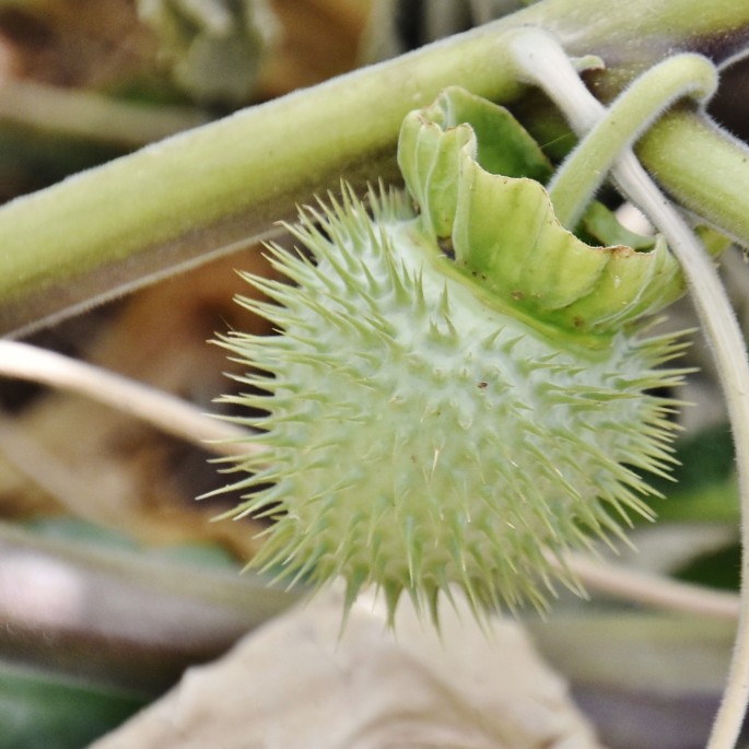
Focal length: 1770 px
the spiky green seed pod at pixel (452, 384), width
0.042m.
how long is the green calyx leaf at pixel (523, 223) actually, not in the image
0.028m.
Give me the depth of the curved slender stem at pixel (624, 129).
0.159m.
